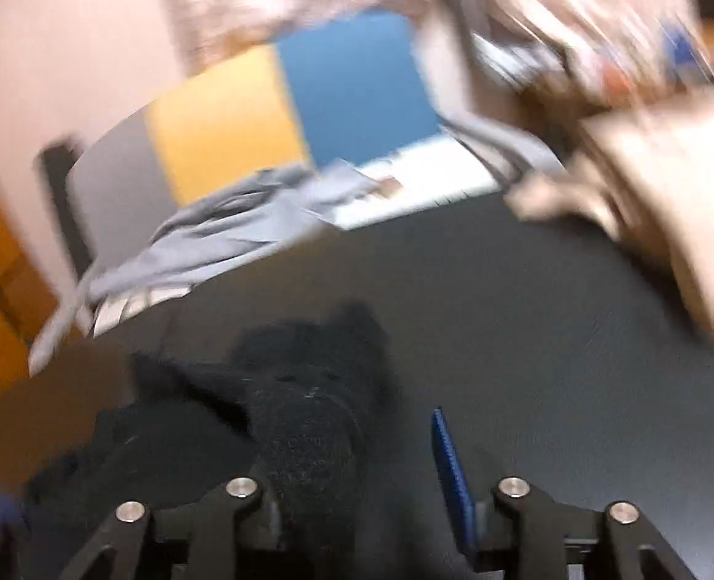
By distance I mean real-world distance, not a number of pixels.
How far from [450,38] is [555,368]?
120.3cm

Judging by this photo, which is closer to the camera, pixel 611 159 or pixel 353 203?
pixel 611 159

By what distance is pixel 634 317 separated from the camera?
22.8 centimetres

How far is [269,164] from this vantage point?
0.939 m

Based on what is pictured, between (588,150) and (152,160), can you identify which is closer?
(588,150)

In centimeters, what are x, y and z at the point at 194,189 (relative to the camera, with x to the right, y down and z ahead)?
(-44.6, -27.7, 94.8)

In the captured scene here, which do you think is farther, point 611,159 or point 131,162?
point 131,162

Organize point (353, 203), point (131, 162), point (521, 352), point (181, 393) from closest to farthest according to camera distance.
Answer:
1. point (521, 352)
2. point (181, 393)
3. point (353, 203)
4. point (131, 162)

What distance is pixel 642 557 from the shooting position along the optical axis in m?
0.044

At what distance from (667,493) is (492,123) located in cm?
82.7

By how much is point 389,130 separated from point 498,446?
0.895 metres

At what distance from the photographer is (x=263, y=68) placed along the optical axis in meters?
0.851

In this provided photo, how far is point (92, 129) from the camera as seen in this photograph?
102.3 centimetres

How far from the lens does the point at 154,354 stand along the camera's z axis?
0.411m

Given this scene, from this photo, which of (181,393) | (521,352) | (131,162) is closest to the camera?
(521,352)

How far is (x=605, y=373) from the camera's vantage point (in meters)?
0.205

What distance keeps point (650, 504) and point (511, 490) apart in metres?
0.146

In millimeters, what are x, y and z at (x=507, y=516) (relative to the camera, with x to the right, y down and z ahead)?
(31, 47, 65)

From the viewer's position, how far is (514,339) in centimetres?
25.9

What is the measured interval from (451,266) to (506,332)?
10.7cm

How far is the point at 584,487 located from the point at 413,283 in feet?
0.778

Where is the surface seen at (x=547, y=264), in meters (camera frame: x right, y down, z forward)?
(0.170, -0.025, 0.311)

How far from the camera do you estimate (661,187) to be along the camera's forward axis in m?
0.239
